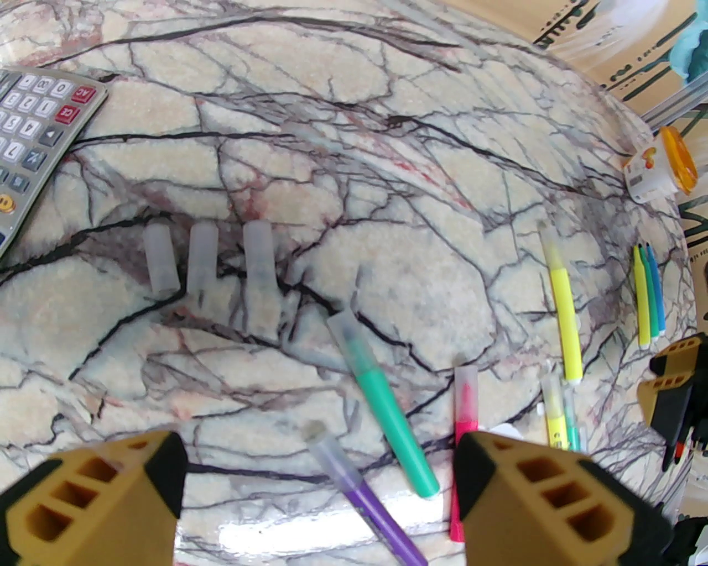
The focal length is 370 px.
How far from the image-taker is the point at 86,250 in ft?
0.59

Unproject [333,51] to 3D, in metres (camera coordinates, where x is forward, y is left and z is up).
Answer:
(0.256, -0.010, 0.176)

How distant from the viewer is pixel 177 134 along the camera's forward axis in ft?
0.68

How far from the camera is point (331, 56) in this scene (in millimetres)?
253

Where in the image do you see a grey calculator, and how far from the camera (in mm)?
(33,137), 163 mm

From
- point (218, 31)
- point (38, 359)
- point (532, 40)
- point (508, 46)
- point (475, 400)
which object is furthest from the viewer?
point (532, 40)

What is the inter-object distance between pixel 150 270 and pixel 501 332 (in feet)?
0.75

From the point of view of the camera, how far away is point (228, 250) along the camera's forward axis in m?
0.20

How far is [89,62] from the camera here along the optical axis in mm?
202

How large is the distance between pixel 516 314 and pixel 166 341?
234 millimetres

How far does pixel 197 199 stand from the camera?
0.664 ft

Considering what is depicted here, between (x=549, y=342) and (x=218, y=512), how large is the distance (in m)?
0.26

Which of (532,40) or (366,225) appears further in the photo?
(532,40)

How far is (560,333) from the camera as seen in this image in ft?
0.82

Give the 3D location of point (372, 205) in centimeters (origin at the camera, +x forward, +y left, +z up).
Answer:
(23.0, -3.2, 4.1)

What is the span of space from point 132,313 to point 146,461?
12.8 centimetres

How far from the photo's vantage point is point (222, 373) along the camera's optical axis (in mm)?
185

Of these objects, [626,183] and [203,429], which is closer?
[203,429]
